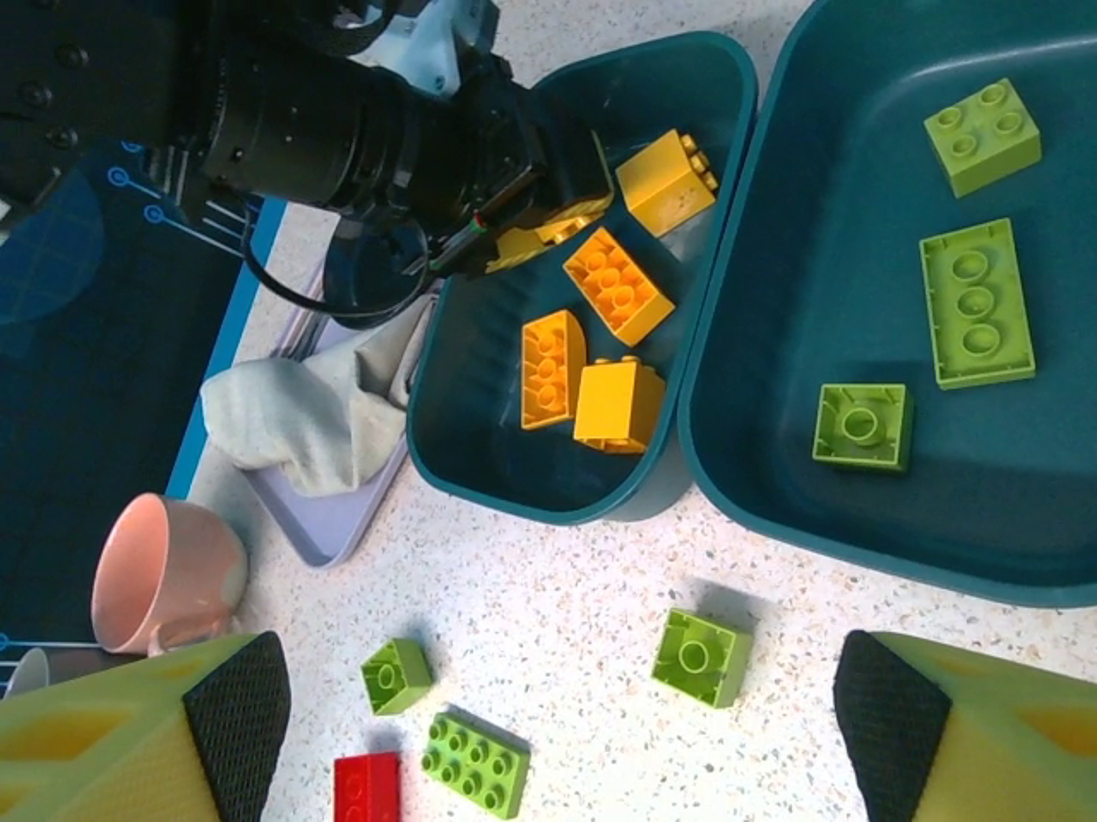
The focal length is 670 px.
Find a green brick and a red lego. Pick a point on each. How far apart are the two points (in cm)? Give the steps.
Green brick: pixel (981, 338), depth ~ 25.7 cm
Red lego: pixel (367, 780), depth ~ 37.2 cm
Difference across the image ~ 35.6 cm
Depth difference = 37.2 - 25.7 = 11.5 cm
Straight-line distance = sqrt(difference across the image**2 + depth difference**2) = sqrt(35.6**2 + 11.5**2) = 37.4 cm
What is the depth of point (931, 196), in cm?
29.2
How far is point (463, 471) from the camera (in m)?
0.367
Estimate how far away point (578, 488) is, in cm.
36.1
